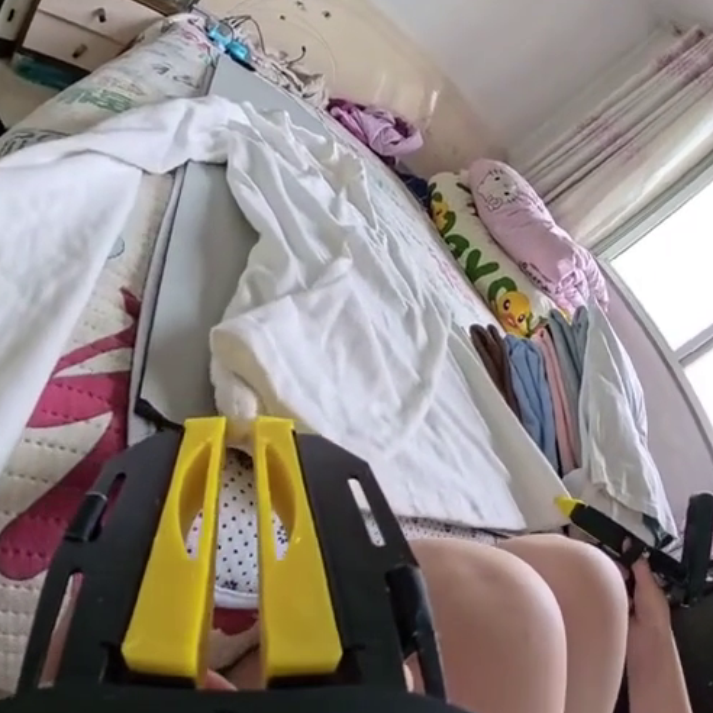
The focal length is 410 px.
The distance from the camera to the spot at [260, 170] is 43cm.
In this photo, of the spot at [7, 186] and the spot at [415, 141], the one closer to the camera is the spot at [7, 186].
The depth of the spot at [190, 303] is 24cm.
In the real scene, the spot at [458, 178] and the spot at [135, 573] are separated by 227cm, point to point.
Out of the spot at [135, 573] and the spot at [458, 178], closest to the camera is the spot at [135, 573].
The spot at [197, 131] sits 38cm from the camera.
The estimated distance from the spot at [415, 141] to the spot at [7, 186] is 231cm.
